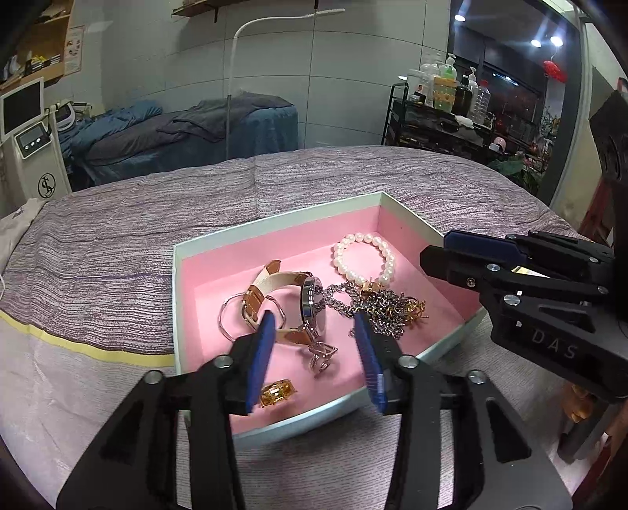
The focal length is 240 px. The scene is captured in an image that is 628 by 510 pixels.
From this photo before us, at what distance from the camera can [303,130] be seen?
131.8 cm

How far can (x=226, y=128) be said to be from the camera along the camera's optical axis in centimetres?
73.8

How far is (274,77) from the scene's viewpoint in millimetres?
1137

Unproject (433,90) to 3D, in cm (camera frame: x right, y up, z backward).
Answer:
(40.4, 54.5, -59.7)

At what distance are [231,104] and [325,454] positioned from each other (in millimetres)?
974

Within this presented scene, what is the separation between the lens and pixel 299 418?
0.264 ft

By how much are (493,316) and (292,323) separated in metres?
0.13

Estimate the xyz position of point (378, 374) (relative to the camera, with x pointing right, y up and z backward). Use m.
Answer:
(0.022, -0.041, -0.073)

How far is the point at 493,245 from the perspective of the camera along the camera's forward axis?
11.6cm

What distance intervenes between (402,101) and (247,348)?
2.691ft

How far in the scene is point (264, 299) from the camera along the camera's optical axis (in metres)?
0.19

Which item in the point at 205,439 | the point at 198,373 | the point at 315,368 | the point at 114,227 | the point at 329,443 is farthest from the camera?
the point at 114,227

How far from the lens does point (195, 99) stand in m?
1.31

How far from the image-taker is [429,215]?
0.28 metres

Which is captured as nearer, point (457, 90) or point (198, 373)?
point (198, 373)

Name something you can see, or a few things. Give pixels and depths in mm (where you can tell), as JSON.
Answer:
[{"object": "pink-lined mint box", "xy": [274, 226], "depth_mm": 197}, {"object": "silver ring", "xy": [322, 354]}]

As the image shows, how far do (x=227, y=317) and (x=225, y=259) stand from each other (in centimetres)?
4.9

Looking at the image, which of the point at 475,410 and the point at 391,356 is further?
the point at 391,356
